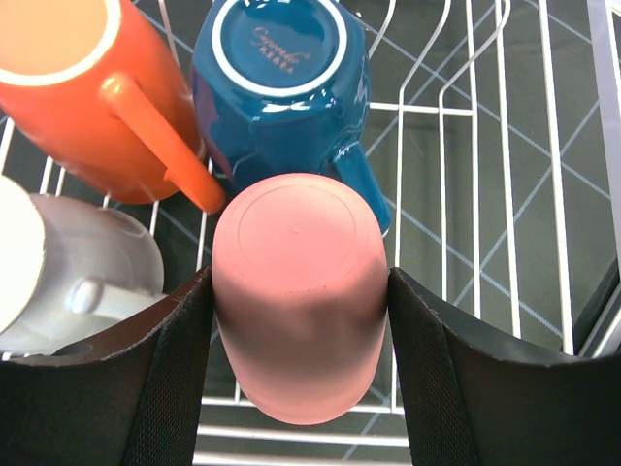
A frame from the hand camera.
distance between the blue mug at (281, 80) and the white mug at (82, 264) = 10.7cm
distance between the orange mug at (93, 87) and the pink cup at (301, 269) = 10.5cm
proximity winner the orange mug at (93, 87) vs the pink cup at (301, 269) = the pink cup
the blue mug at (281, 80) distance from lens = 12.9cm
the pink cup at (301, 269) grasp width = 5.6cm
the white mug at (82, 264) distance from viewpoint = 15.2cm
